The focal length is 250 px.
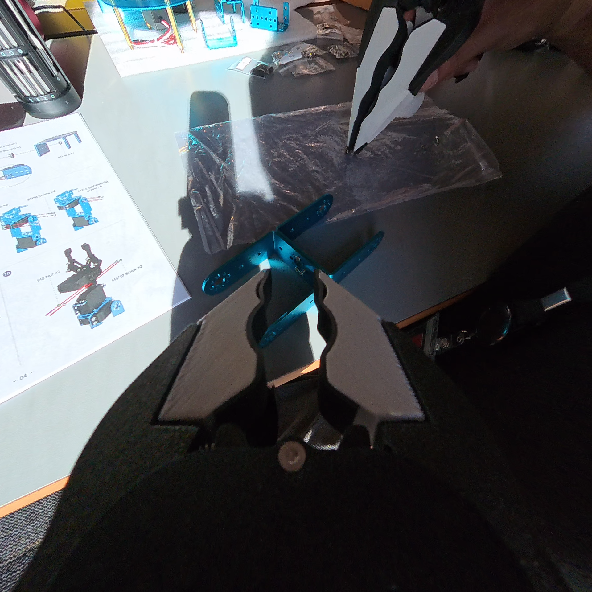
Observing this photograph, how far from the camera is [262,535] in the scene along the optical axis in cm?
4.1

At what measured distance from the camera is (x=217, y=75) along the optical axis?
0.33 m

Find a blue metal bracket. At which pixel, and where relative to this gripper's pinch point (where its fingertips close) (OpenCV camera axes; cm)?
[289, 253], offset (-0.4, -1.6, 2.6)

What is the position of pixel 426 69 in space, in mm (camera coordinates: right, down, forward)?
(102, -177, 194)

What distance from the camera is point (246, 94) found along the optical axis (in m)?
0.31

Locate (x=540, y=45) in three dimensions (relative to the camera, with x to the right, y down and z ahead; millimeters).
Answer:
(380, -389, 386)

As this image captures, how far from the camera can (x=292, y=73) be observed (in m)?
0.34

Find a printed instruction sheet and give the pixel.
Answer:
(64, 240)

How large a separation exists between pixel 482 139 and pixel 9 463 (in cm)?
46.8

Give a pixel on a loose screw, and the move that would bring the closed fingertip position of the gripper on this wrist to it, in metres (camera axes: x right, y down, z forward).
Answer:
[436,138], offset (0.155, -0.160, 0.122)

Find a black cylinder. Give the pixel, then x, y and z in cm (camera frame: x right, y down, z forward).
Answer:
[32,73], at (-26.4, -22.2, 24.8)

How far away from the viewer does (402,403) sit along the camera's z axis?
6.6cm

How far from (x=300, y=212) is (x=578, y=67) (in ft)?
1.71

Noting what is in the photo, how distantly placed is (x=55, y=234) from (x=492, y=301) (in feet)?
1.11

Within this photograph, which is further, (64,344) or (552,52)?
(552,52)

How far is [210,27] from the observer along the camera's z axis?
1.273 ft

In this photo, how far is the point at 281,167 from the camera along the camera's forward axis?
0.25 m

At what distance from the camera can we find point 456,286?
19.0cm

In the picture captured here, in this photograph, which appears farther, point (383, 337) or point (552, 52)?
point (552, 52)

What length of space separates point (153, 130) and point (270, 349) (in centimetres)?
27.8

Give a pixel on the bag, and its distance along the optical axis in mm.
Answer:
[304, 173], 245 mm

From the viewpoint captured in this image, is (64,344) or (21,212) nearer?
(64,344)
